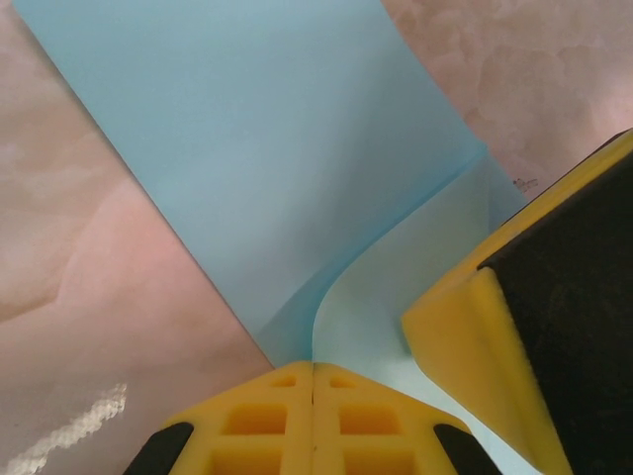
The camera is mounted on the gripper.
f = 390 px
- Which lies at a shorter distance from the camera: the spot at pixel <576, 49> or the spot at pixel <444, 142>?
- the spot at pixel <444, 142>
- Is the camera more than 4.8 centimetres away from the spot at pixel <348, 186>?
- yes
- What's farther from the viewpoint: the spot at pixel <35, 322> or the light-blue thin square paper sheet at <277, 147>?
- the light-blue thin square paper sheet at <277, 147>
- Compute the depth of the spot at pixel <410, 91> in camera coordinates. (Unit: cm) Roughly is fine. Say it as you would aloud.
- twelve centimetres
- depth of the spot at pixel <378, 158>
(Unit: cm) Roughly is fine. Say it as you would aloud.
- twelve centimetres
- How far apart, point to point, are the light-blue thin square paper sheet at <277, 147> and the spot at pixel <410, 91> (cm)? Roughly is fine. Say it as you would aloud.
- five centimetres
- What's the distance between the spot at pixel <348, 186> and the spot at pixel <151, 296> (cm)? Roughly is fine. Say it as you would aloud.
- six centimetres
